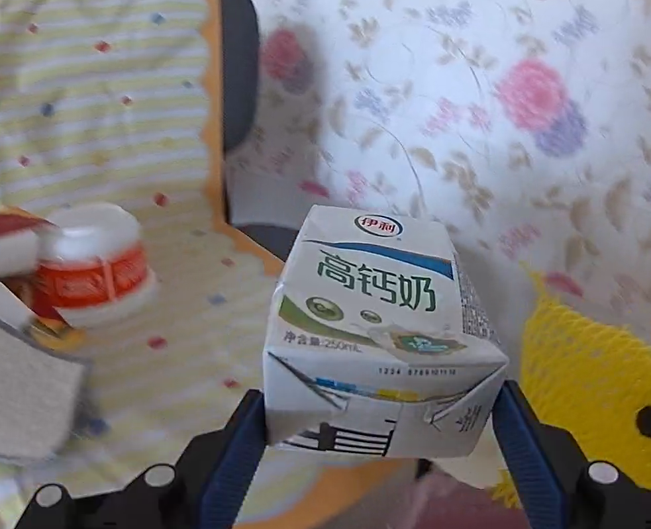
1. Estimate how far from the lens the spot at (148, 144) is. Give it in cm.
Estimated at 44cm.
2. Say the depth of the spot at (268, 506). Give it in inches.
Close to 9in.
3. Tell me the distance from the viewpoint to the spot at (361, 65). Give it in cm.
The spot at (361, 65) sits about 64cm away.
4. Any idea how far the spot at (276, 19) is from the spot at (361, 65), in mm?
236mm
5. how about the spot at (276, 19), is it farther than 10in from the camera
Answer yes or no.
yes
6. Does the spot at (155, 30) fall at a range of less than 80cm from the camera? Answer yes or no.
yes
